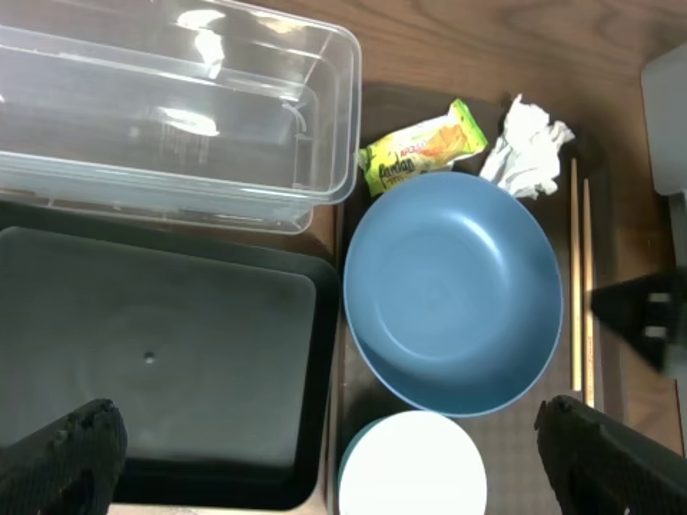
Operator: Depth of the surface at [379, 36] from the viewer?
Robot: ~46.3 cm.
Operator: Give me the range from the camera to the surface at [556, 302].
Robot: ~41.1 cm.
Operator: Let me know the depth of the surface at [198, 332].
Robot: ~36.3 cm.
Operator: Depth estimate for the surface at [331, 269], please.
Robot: ~37.6 cm.
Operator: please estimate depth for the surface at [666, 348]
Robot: ~27.7 cm.
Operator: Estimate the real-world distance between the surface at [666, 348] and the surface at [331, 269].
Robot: ~22.7 cm.
